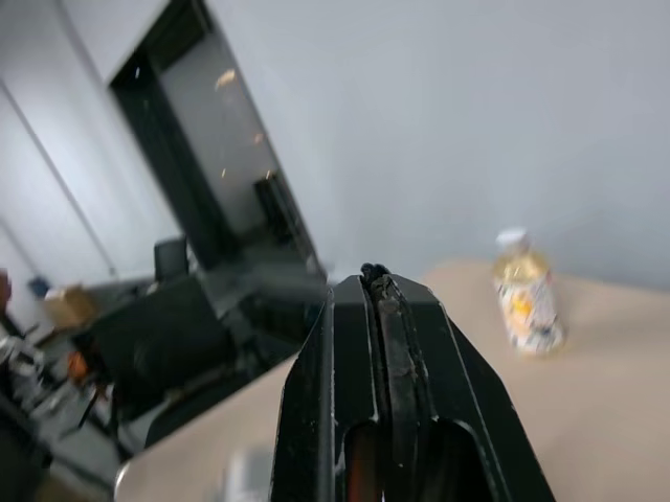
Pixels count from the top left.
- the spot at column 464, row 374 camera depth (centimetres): 6.3
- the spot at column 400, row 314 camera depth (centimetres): 7.4
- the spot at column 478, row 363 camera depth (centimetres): 6.5
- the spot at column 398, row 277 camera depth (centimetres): 9.1
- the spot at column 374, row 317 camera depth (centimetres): 7.5
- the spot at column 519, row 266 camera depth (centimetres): 50.4
